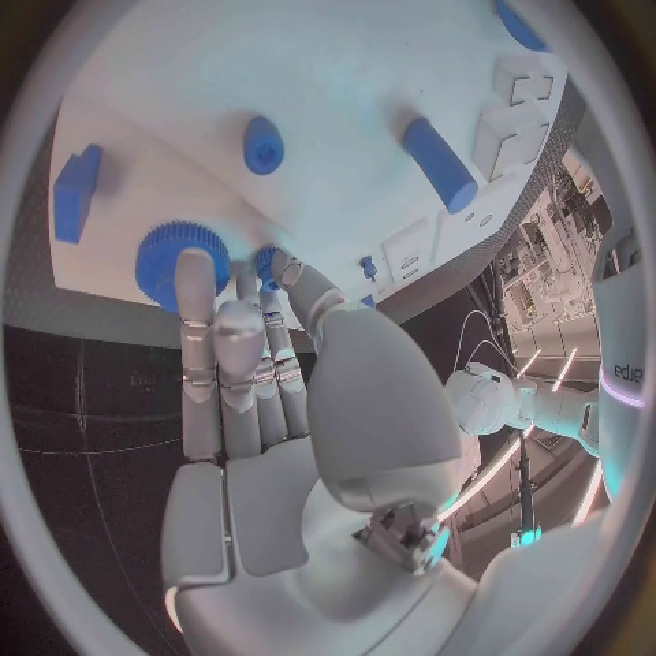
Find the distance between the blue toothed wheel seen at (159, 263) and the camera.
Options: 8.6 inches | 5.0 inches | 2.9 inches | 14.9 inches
2.9 inches
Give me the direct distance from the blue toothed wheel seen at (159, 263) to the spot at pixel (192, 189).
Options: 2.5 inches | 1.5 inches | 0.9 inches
1.5 inches
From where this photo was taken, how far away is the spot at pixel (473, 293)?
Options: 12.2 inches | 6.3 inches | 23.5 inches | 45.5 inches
23.5 inches
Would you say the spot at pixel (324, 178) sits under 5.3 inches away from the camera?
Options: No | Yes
Yes
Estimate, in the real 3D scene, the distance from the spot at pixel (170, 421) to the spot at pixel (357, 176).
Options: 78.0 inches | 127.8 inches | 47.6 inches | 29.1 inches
29.1 inches
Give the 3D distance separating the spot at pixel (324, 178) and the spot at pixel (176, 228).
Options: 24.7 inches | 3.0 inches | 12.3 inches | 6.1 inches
3.0 inches
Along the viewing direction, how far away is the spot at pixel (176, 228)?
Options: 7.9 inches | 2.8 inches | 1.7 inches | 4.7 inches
2.8 inches
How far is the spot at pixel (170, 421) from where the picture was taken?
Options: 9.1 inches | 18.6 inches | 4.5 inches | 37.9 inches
18.6 inches
